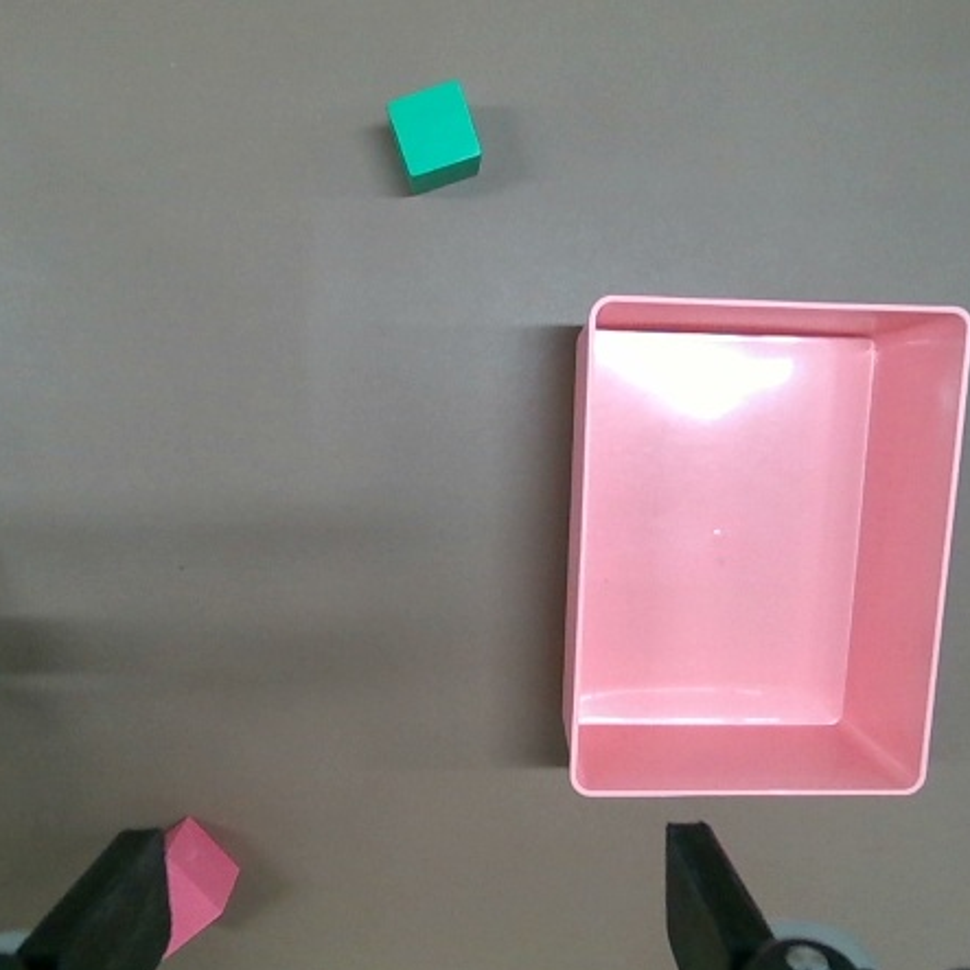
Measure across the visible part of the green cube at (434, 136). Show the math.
Physical size ≈ 5.2 cm
Endpoints: (397, 149), (474, 124)
Size in the image = √((474 − 397)² + (149 − 124)²) = 81 px
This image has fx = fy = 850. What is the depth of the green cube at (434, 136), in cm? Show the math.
Depth = focal length × physical size ÷ size in the image = 850 × 5.2 ÷ 81 = 54.6 cm
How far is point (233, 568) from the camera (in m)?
0.625
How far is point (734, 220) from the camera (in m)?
0.598
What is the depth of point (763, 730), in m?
0.649
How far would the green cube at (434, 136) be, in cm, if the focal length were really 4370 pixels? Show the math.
Depth = focal length × physical size ÷ size in the image = 4370 × 5.2 ÷ 81 = 280.5 cm
